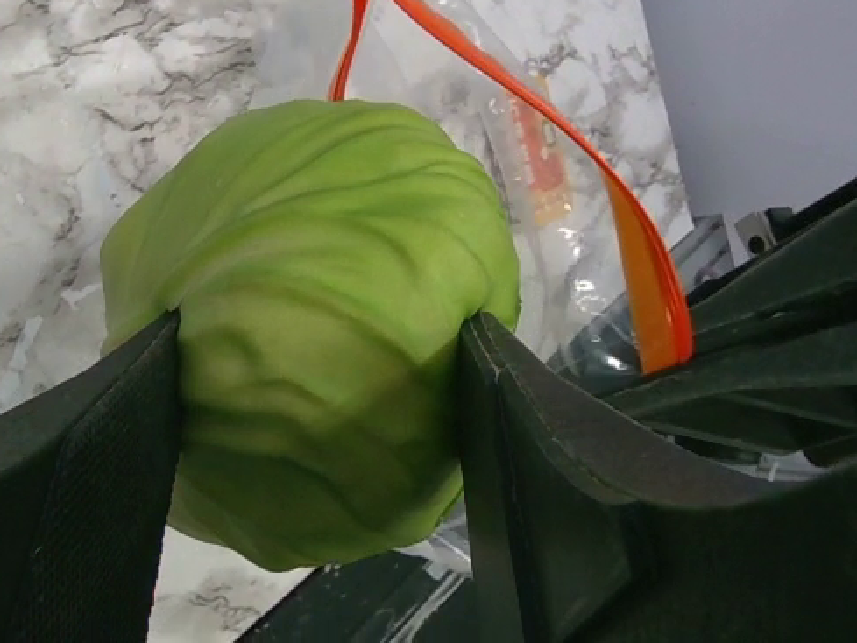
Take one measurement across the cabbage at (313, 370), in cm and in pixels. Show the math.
Physical size ≈ 9.0 cm
Edge pixels: (302, 100), (321, 564)
Size in the image = sqrt((321 - 302)^2 + (564 - 100)^2) = 464 px
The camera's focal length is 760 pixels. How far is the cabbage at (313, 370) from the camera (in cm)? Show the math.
Distance from the camera = focal length * physical size / size in the image = 760 * 9.0 / 464 = 14.7 cm
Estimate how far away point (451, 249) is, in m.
0.14
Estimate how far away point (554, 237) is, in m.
0.57
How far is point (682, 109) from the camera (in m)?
0.77
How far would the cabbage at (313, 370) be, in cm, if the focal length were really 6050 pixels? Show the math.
Distance from the camera = focal length * physical size / size in the image = 6050 * 9.0 / 464 = 117.3 cm
